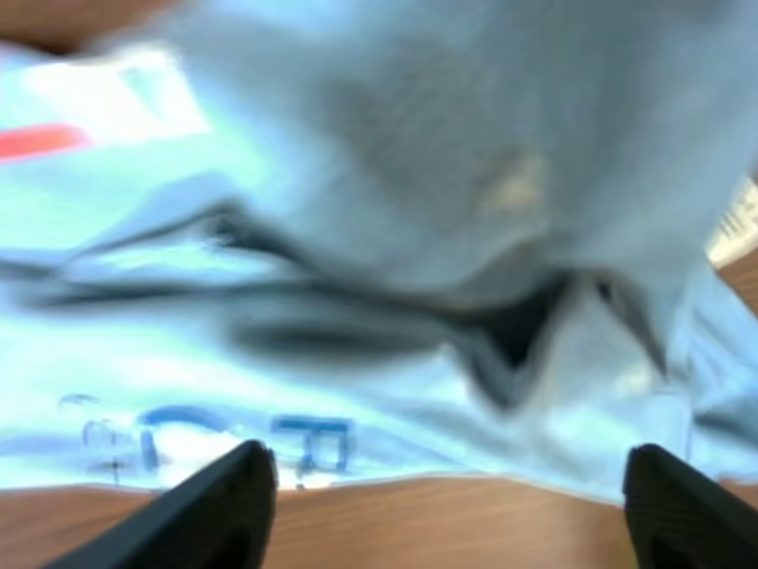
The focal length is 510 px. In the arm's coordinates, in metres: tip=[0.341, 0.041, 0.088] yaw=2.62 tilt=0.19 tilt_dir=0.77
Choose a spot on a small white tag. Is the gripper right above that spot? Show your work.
Small white tag: pixel (754, 222)
Going straight down, the gripper lands at: (461, 274)
Gap right in the image: about 0.088 m
Gap up in the image: about 0.010 m
Image right, in the arm's axes = (cos(yaw), sin(yaw)) = (cos(2.62), sin(2.62)) = (-0.867, 0.498)
Image up, in the arm's axes = (-sin(yaw), cos(yaw)) = (-0.498, -0.867)
Move = gap right * image right + gap up * image up = 0.088 * (-0.867, 0.498) + 0.010 * (-0.498, -0.867) = (-0.081, 0.035) m
Goal = tip + move = (0.341, 0.041) + (-0.081, 0.035) = (0.260, 0.076) m
Distance to move = sqrt((-0.081)^2 + 0.035^2) = 0.088 m
Lined up (within 0.02 m)? 0.088 >= 0.02, so no
